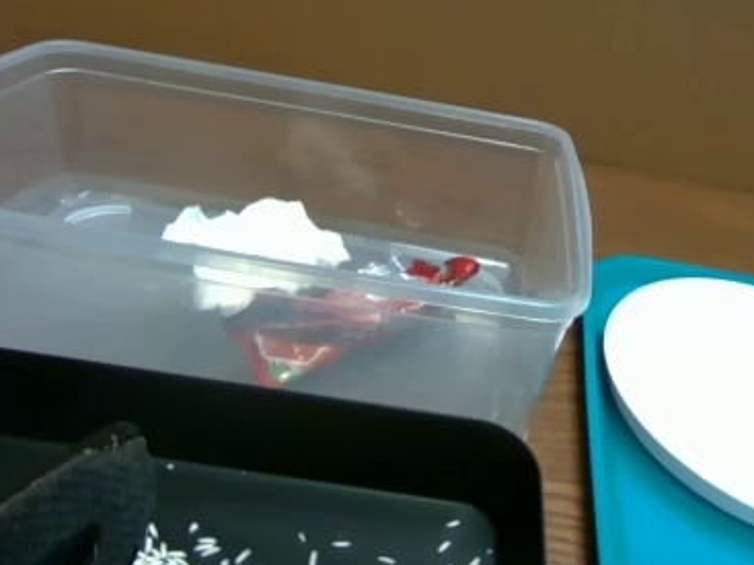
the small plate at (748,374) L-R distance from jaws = 156 millimeters right
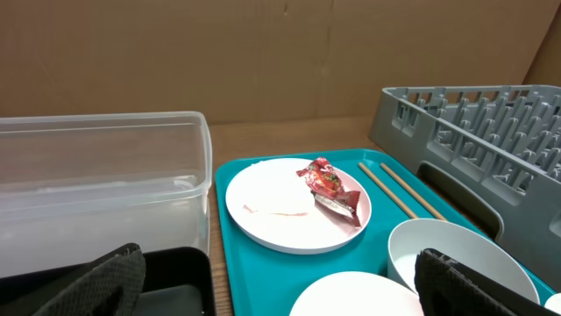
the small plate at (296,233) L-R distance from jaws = 18 millimeters right
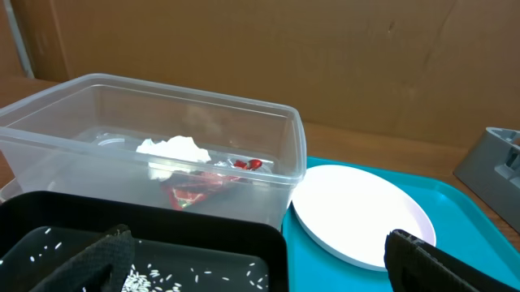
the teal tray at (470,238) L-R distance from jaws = 286 millimeters right
